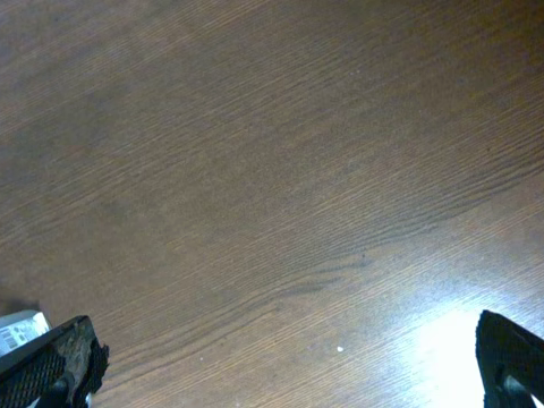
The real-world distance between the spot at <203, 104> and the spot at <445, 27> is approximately 255 millimeters.
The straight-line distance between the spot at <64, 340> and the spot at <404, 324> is 333 millimeters.
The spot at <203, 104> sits 363 millimeters from the camera.
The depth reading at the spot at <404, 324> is 350 millimeters.
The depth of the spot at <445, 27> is 366 millimeters.
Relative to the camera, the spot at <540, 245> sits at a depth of 353 millimeters.
